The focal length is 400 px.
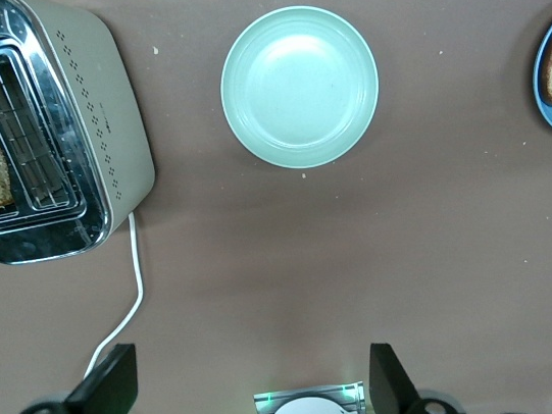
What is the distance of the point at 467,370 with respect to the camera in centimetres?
69.2

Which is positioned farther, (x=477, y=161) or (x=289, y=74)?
(x=477, y=161)

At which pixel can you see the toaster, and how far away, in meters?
(103, 127), 0.403 meters

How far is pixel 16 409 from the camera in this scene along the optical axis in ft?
2.343

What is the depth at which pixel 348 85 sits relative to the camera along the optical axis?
508mm

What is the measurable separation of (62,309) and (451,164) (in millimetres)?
642

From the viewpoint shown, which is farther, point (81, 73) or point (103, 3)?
point (103, 3)

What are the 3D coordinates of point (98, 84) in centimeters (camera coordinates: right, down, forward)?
(-18.5, -12.8, 41.0)

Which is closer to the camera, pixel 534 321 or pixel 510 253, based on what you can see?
pixel 510 253

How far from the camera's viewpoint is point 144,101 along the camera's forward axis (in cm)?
52.3

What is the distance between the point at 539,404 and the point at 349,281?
0.453 m

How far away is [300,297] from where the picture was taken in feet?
2.083

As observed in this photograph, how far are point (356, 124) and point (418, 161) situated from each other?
0.367 ft

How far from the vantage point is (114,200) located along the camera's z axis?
407 mm

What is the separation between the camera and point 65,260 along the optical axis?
60.8 cm

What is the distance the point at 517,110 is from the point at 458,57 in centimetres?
11.5

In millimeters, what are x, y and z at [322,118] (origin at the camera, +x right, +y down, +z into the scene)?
(63, -118, 526)

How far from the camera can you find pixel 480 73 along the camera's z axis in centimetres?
51.5
